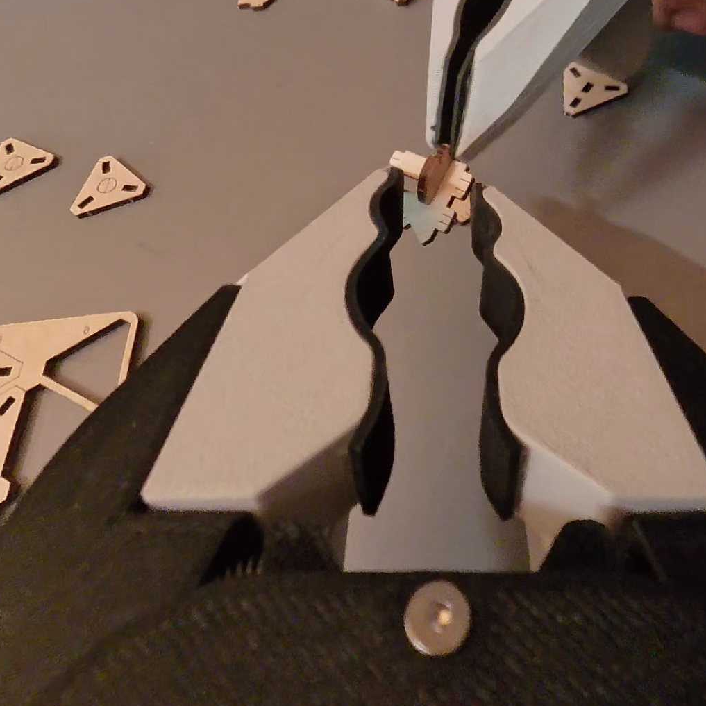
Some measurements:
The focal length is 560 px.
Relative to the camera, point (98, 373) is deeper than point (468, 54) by 0.09 m.
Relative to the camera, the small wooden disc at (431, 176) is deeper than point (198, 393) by 0.05 m.
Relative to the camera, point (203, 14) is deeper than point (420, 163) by 0.13 m.
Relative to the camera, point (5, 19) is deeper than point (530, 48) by 0.18 m.
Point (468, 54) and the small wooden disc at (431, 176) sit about 0.03 m from each other.
